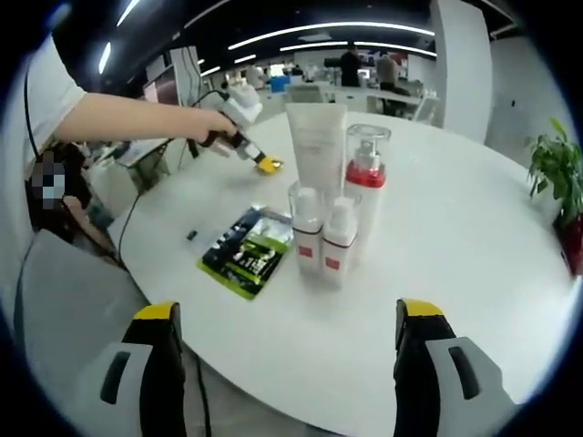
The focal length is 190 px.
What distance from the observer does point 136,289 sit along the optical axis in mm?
244

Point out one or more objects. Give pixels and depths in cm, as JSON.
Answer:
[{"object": "white tube", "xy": [315, 150], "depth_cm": 17.9}, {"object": "black-and-green sachet", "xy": [248, 253], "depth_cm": 27.4}, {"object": "red collar", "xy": [366, 173], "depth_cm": 16.1}]

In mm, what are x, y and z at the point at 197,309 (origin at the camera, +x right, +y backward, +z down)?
(-119, -214, 118)

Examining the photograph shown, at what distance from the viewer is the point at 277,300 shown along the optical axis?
8.56 inches

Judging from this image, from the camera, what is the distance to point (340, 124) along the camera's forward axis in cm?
15.3

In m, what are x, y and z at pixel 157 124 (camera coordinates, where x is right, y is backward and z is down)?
(-0.214, -0.233, -0.155)

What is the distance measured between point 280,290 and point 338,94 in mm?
2451

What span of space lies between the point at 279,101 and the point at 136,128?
2.49 m

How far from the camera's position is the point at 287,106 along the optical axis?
0.17 meters

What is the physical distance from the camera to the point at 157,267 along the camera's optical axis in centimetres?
27.4

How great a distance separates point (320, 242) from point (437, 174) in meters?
0.43

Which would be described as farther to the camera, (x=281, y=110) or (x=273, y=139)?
(x=281, y=110)

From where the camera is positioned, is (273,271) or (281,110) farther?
(281,110)

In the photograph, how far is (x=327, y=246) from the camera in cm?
17.6

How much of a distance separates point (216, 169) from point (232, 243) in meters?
0.32

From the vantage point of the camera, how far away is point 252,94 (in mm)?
304

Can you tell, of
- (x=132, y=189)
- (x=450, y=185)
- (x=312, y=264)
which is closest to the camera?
(x=312, y=264)

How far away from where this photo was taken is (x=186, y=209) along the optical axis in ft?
1.28
